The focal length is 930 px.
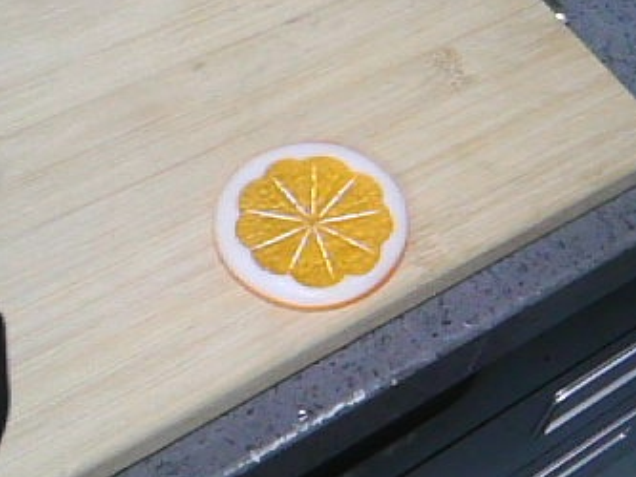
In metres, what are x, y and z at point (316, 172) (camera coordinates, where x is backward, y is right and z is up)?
(-0.292, -0.001, 0.021)

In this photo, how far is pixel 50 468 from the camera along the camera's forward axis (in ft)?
0.83

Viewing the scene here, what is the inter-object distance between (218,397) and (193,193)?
0.212 ft

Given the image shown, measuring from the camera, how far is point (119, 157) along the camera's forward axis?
0.30m

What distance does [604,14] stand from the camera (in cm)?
35.0

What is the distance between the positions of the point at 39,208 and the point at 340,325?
0.324 feet

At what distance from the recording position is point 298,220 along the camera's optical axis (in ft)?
0.93

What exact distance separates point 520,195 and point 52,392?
14.8 cm

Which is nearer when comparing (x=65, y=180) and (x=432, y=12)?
(x=65, y=180)

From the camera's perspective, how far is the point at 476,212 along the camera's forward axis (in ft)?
0.95

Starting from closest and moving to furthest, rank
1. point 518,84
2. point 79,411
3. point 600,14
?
point 79,411 → point 518,84 → point 600,14

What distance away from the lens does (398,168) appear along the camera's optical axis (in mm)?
297

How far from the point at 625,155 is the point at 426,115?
0.216 feet

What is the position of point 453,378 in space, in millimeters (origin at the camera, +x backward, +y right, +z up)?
(-304, 43, -44)

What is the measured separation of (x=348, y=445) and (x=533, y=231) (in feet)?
0.29

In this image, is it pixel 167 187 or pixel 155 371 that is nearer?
pixel 155 371

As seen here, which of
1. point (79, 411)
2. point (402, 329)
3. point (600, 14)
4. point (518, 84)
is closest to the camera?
point (79, 411)

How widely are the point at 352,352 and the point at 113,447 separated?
0.07 meters

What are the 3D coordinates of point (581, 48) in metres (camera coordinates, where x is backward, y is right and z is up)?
(-0.321, 0.093, 0.066)

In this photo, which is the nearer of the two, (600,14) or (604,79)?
(604,79)

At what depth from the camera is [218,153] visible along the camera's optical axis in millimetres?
299

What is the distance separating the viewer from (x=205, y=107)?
0.31 m

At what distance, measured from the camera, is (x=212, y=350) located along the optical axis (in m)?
0.27
